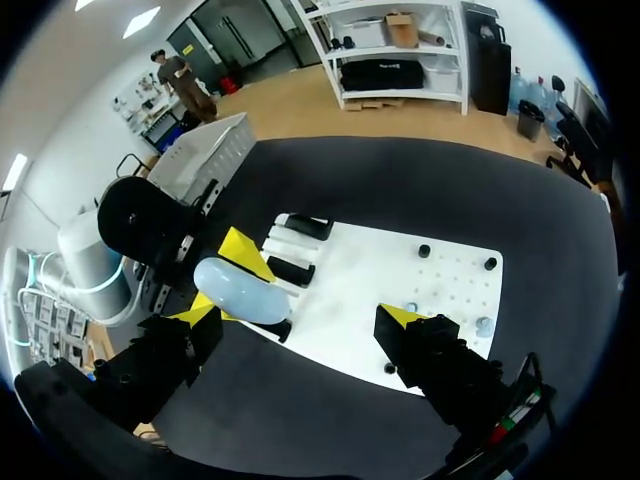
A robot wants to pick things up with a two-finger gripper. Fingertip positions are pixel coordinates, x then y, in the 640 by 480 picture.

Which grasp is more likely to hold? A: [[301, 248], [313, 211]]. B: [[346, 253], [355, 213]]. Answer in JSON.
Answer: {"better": "A", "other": "misses"}

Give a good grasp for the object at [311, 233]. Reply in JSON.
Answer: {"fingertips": [[305, 246], [317, 214]]}

